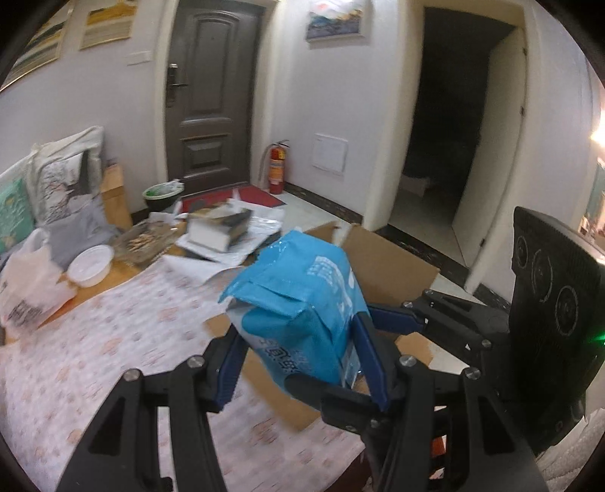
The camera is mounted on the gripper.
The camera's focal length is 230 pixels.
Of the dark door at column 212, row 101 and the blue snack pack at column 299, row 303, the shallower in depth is the blue snack pack.
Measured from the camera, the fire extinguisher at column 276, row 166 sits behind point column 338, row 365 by 1.9 m.
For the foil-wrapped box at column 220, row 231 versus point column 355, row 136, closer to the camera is the foil-wrapped box at column 220, row 231.
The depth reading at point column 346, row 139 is 1.5 m.
